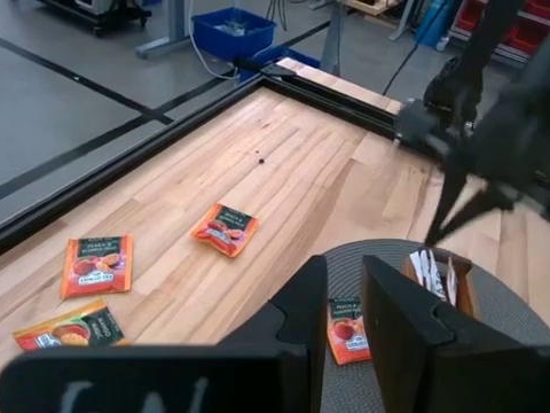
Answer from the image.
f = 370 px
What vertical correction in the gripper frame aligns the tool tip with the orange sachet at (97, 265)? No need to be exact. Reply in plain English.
The gripper should go 14 centimeters down.
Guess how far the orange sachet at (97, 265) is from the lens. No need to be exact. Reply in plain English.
About 40 centimeters.
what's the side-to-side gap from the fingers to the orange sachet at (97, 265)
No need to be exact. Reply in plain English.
Maybe 24 centimeters to the left.
